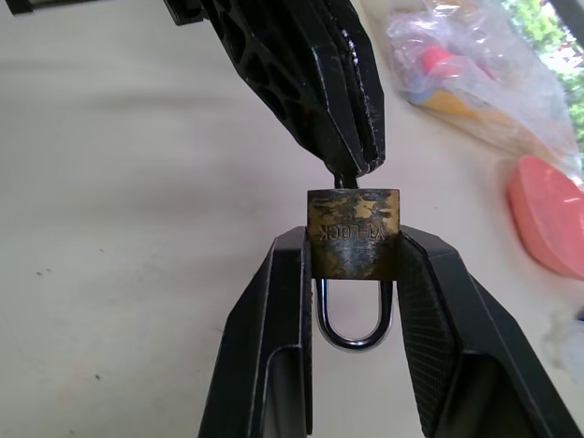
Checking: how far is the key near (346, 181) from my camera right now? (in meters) 0.109 meters.
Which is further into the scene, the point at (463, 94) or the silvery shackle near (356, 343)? The point at (463, 94).
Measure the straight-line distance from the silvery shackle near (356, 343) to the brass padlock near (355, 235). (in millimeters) 32 millimeters.
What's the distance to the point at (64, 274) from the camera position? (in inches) 6.4 inches.
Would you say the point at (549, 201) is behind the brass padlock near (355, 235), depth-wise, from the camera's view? Yes.
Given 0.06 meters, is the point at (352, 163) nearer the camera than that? No.
